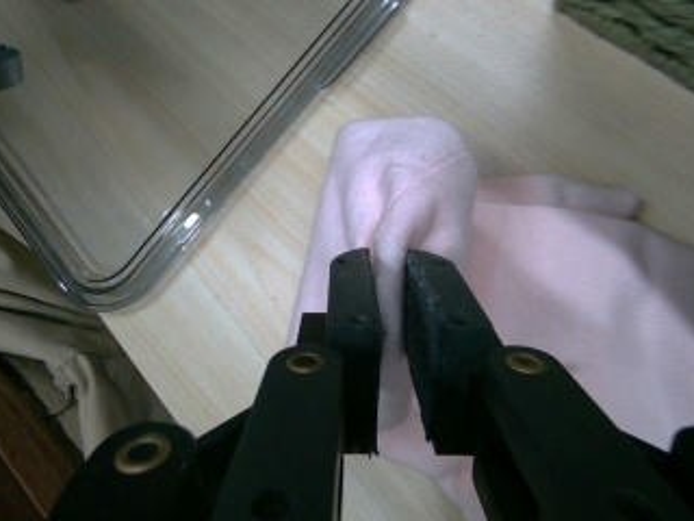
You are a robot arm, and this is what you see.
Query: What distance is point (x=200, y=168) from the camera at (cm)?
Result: 18.3 centimeters.
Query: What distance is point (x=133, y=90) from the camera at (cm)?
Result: 19.9 centimeters.
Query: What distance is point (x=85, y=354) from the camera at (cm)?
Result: 21.5 centimeters.
